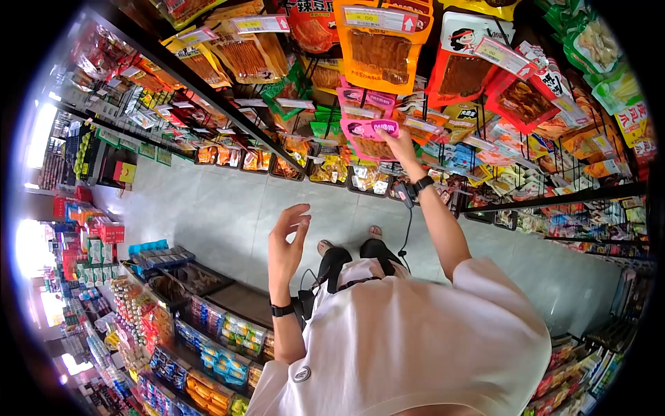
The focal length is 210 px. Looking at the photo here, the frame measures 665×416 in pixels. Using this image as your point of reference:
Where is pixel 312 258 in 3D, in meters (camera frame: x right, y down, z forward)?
(-0.219, 0.416, 1.715)

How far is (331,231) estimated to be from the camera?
1686mm

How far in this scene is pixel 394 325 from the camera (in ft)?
0.92

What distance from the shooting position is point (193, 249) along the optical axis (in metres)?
1.89

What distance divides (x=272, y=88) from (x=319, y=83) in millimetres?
187

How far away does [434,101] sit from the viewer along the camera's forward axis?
452mm

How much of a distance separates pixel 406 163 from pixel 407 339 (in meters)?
0.41

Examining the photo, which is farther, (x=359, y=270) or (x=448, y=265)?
(x=359, y=270)

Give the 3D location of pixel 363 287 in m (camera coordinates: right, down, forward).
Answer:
(0.052, 0.173, 0.439)

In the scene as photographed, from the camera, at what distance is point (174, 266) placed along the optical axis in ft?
5.10

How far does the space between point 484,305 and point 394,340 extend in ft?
0.46

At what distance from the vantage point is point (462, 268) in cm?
36.1

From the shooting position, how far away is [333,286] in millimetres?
529

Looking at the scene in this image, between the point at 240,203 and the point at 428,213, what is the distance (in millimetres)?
1756

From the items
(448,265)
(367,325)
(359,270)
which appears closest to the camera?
(367,325)

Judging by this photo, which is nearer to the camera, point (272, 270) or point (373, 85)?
point (272, 270)

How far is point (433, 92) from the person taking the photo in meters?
0.43

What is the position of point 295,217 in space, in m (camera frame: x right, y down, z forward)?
(-0.094, 0.020, 0.446)

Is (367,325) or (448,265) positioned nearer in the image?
(367,325)

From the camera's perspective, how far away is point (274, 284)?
37.9cm

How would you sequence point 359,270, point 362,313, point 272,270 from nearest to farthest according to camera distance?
point 362,313 → point 272,270 → point 359,270

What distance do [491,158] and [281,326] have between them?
841 mm

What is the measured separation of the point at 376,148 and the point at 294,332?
57.3cm
